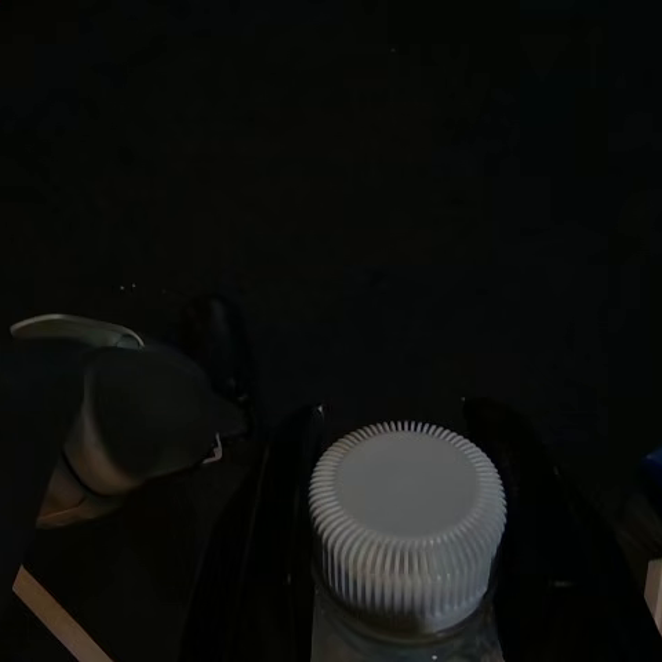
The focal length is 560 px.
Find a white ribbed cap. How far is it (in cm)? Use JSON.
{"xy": [406, 495], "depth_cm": 7.1}
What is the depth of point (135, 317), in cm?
61.7
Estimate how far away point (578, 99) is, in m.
0.590
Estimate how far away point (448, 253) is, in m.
0.606
